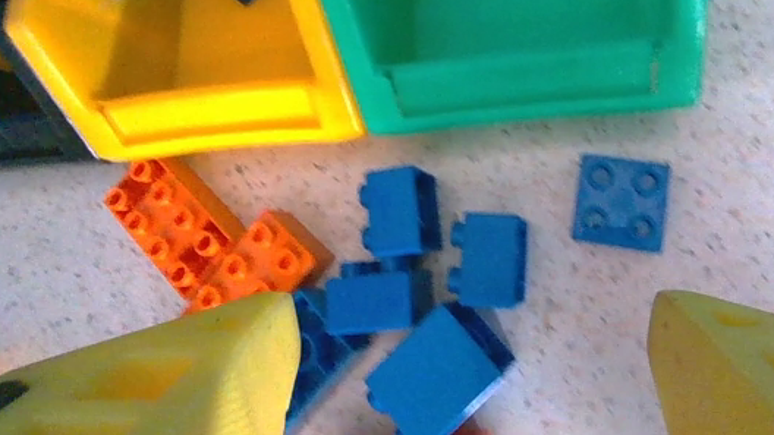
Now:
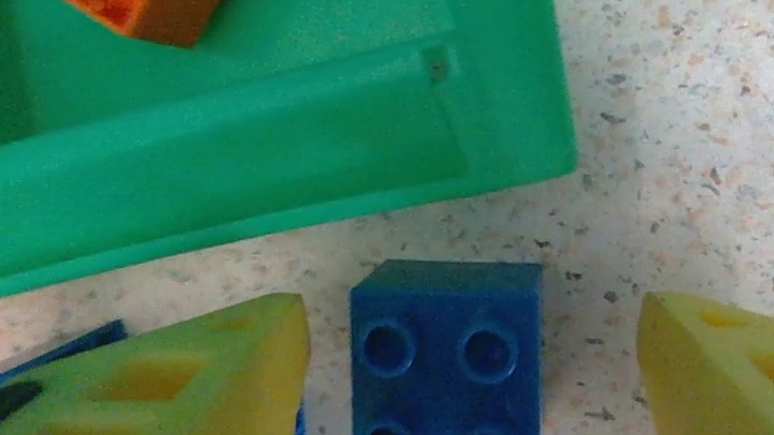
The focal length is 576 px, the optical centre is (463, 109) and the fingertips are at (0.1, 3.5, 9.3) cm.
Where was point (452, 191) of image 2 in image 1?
[644, 103]
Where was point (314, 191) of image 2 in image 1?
[589, 93]
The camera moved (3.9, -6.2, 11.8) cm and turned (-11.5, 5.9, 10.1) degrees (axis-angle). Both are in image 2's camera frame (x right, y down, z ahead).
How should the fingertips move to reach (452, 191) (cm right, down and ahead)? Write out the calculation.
In image 1: (644, 103)
Lens distortion: small
Corrected for the turn = (644, 103) rotated by (11.5, -5.9, -10.1) degrees = (571, -39)
Disparity in y = -39 - 191 = -230 px
Pixels from centre = -39 - 109 = -148 px
Depth = (focal length · move down - pixels from centre · move ahead) / disparity = (576 · (-6.2) - (-148) · 11.8) / (-230) = (-3571.2 - (-1746.4)) / (-230) = -1824.8 / (-230) = 7.9 cm
Right of the camera = (x - centre x) · depth / focal length = (452 - 463) · 7.9 / 576 = -0.2 cm
Down from the camera = (y - centre y) · depth / focal length = (191 - 109) · 7.9 / 576 = 1.1 cm
Offset = (right, down, depth) - fingertips = (-0.2, 1.1, 7.9) - (0.1, 3.5, 9.3) = (-0.3, -2.4, -1.4) cm
Is that point where the fingertips would close? no
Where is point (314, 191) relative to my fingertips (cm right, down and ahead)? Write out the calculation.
In image 1: (589, 93)
Lens distortion: small
Corrected for the turn = (589, 93) rotated by (11.5, -5.9, -10.1) degrees = (516, -40)
Disparity in y = -40 - 191 = -231 px
Pixels from centre = -40 - 109 = -149 px
Depth = (focal length · move down - pixels from centre · move ahead) / disparity = (576 · (-6.2) - (-149) · 11.8) / (-231) = (-3571.2 - (-1758.2)) / (-231) = -1813 / (-231) = 7.8 cm
Right of the camera = (x - centre x) · depth / focal length = (314 - 463) · 7.8 / 576 = -2.0 cm
Down from the camera = (y - centre y) · depth / focal length = (191 - 109) · 7.8 / 576 = 1.1 cm
Offset = (right, down, depth) - fingertips = (-2.0, 1.1, 7.8) - (0.1, 3.5, 9.3) = (-2.1, -2.4, -1.5) cm
Is that point where the fingertips would close? no
